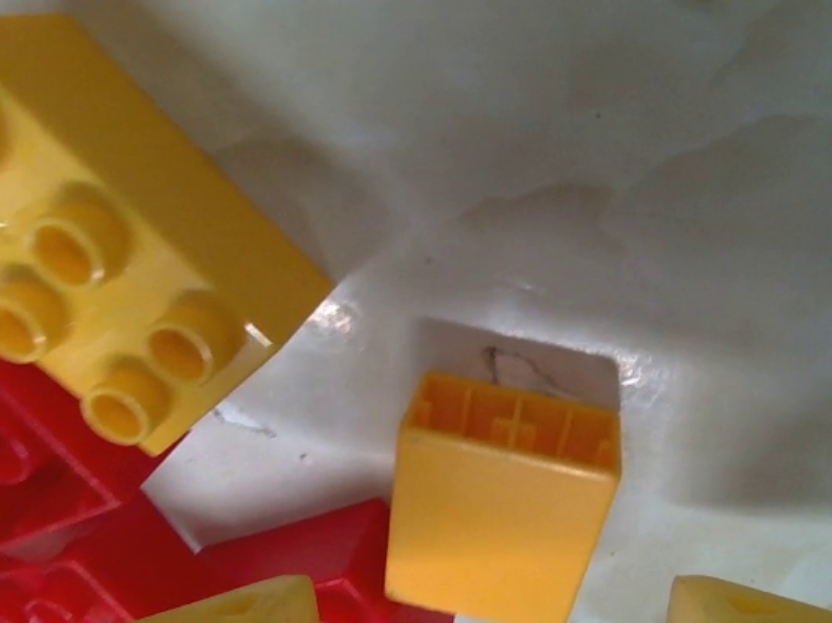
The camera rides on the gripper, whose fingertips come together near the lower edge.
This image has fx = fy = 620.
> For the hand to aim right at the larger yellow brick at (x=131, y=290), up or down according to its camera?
Up.
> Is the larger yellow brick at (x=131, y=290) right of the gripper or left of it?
Left.
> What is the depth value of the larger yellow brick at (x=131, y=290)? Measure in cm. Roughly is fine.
Around 7cm.
